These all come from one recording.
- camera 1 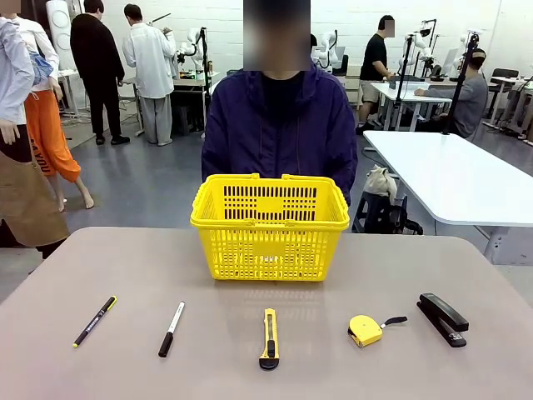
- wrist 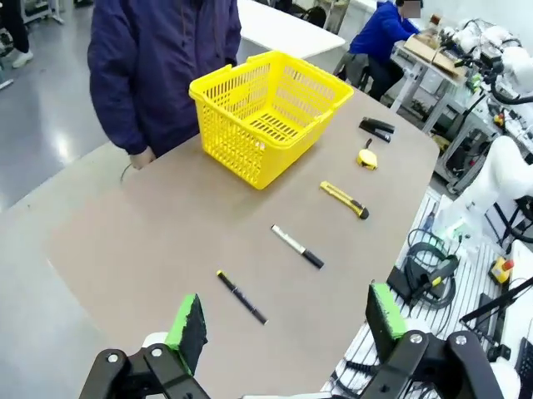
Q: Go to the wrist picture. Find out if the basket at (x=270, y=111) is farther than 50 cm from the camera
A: yes
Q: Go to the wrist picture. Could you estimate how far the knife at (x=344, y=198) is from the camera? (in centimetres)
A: Estimated at 74.1 cm.
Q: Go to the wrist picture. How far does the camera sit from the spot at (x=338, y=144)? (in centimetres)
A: About 87.7 cm.
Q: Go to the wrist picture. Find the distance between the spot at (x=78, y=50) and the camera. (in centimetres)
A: About 251.9 cm from the camera.
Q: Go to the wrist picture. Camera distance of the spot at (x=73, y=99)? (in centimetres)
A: Around 205.6 cm.
